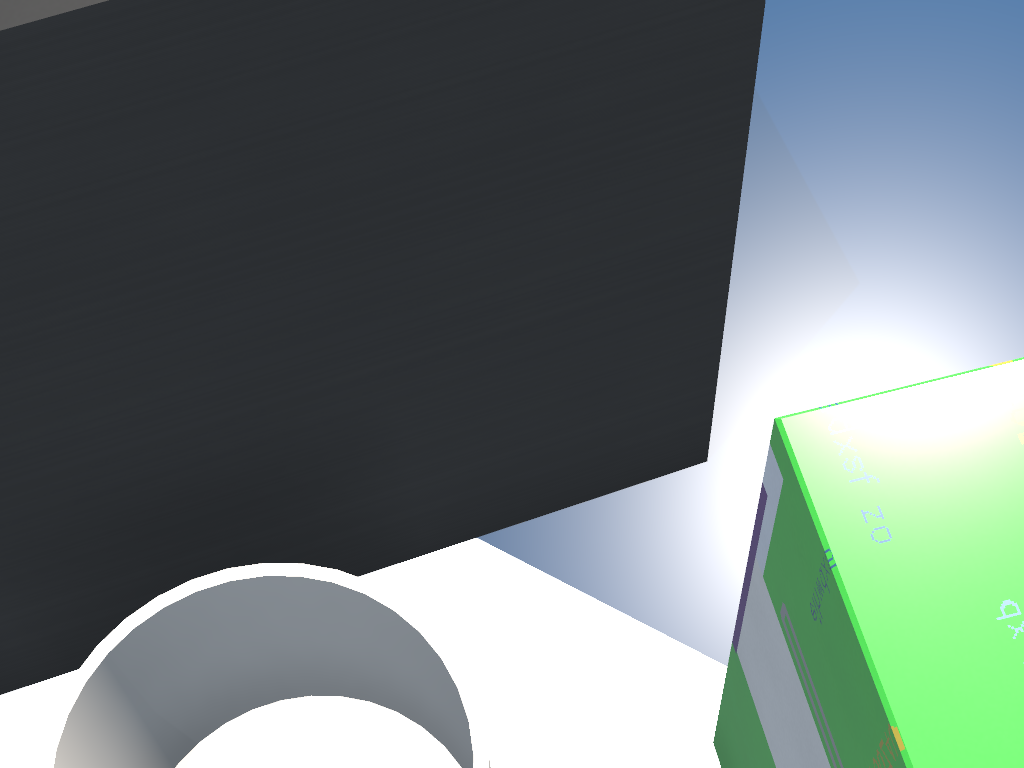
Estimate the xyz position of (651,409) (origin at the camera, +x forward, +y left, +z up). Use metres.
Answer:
(0.432, -0.034, -0.006)

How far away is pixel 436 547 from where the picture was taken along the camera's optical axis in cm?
45.6

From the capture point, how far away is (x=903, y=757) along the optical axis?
260 millimetres

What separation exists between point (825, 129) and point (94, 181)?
0.920ft

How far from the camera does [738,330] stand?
19.21 inches

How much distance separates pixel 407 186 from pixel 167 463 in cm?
9.2

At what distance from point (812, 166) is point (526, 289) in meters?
0.175

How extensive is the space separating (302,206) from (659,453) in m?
0.162

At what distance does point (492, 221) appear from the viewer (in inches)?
13.51

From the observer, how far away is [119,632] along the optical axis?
0.367 meters

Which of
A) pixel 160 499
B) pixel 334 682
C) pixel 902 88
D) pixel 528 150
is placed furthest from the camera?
pixel 902 88

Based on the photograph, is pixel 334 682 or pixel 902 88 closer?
pixel 334 682

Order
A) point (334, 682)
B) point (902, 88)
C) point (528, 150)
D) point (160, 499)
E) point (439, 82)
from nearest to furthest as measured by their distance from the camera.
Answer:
point (439, 82) → point (528, 150) → point (160, 499) → point (334, 682) → point (902, 88)

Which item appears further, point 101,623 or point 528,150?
point 101,623

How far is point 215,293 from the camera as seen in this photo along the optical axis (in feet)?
1.090

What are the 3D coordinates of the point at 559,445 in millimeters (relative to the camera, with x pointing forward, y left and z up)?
(431, -11, -15)

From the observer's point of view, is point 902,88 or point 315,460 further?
point 902,88

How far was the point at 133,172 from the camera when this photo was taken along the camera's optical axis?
296mm

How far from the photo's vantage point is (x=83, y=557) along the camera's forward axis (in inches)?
15.70

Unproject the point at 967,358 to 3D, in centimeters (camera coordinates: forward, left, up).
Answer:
(48.1, -12.3, 0.7)

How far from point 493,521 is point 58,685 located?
0.380ft

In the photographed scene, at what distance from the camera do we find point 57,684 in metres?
0.443

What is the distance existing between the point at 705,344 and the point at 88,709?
0.159m
